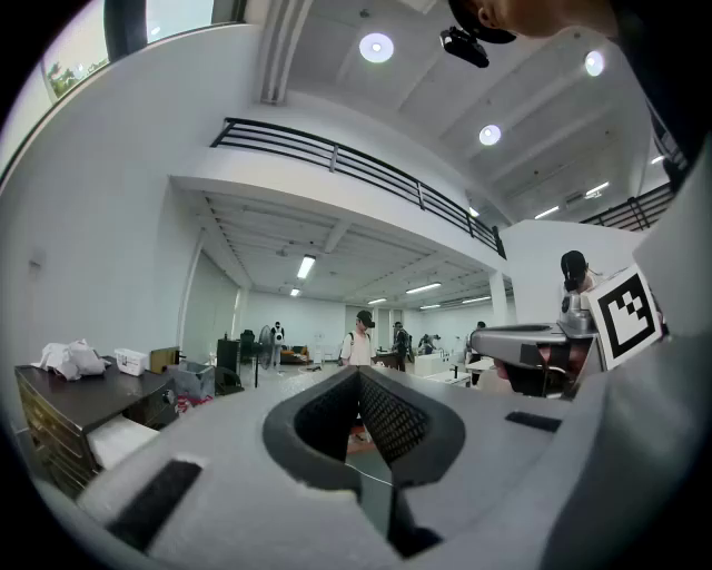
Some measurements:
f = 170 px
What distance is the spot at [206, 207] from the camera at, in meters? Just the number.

1.73

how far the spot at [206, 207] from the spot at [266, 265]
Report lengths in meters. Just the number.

2.20

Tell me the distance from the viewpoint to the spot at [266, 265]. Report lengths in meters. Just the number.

3.84

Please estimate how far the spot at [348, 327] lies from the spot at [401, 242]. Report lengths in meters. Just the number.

3.94

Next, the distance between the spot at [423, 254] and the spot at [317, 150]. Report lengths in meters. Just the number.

2.48

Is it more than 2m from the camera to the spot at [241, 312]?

Yes.

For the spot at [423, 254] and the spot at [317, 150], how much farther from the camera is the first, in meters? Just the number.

1.17

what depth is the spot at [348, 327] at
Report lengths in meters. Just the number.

5.78

